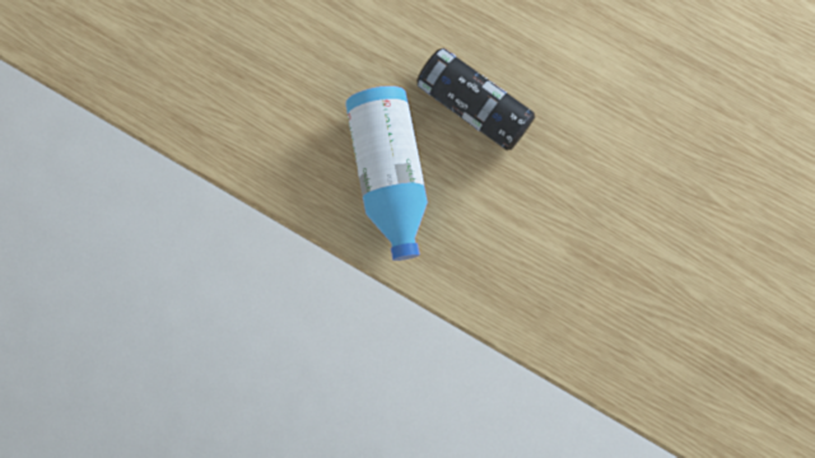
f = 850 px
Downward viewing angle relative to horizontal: 79 degrees
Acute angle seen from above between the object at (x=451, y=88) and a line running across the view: 37 degrees
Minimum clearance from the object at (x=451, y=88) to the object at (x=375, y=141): 0.02 metres
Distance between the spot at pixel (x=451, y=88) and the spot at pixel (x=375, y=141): 0.11 metres
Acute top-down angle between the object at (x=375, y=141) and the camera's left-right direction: 79 degrees
